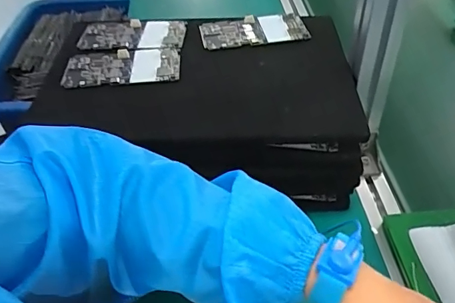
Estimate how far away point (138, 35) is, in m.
0.556
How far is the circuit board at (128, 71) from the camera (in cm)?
51.7
